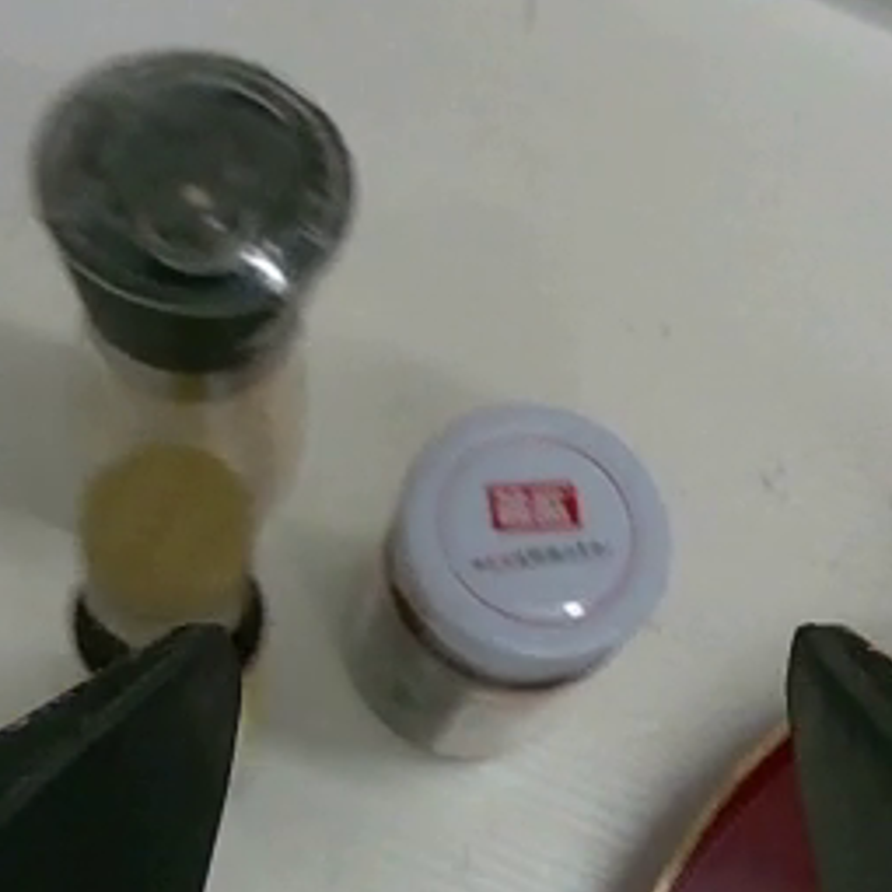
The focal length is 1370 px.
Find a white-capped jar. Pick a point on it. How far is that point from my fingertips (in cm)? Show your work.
Where the fingertips would meet: at (508, 658), depth ≈ 14.9 cm
White-capped jar: at (515, 564), depth ≈ 29.5 cm
Ahead = object depth - fingertip depth = 29.5 - 14.9 = 14.6 cm
Right of the fingertips ≈ -0.3 cm
Down from the fingertips ≈ -0.4 cm
Distance = √(ahead² + right² + down²) = √(14.6² + (-0.3)² + (-0.4)²) = 14.6 cm
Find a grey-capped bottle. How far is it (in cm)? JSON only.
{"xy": [187, 260], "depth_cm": 26.2}
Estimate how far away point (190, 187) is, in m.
0.27
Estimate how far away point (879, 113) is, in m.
0.51
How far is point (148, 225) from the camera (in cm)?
26.2
